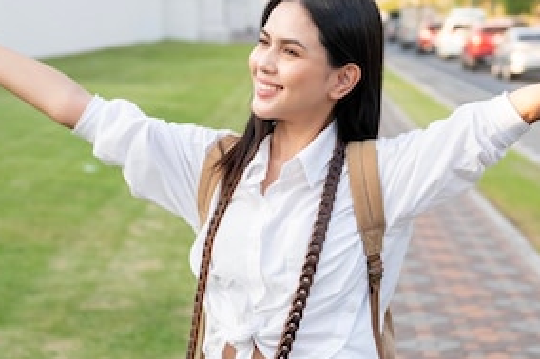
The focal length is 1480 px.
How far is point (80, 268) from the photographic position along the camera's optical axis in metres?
9.35

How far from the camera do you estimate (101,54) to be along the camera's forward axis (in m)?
42.4

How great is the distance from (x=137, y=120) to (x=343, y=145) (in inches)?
17.4

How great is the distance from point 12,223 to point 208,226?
7844 mm

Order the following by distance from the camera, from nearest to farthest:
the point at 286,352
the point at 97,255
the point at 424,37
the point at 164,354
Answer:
the point at 286,352
the point at 164,354
the point at 97,255
the point at 424,37

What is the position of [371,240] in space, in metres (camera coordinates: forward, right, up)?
(2.92, 0.20, -0.12)

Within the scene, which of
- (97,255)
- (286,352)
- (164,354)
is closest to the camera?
(286,352)

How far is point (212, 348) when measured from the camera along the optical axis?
3.00m

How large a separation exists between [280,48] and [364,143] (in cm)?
26

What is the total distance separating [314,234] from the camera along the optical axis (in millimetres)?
2845

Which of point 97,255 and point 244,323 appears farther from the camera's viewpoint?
point 97,255

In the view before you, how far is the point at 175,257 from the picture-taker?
10040 mm

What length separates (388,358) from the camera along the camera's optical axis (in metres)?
3.05

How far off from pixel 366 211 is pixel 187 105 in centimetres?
1961

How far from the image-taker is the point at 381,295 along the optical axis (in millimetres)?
2994

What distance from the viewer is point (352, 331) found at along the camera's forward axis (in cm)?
293

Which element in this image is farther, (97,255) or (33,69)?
(97,255)

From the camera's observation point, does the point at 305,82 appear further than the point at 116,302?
No

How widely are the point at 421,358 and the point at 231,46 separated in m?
48.2

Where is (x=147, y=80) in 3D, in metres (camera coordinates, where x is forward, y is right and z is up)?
(29.04, -2.40, 1.93)

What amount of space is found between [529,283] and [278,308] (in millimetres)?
7066

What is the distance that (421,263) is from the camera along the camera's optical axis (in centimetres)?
1057

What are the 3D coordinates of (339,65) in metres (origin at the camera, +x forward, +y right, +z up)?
(2.97, 0.14, 0.23)
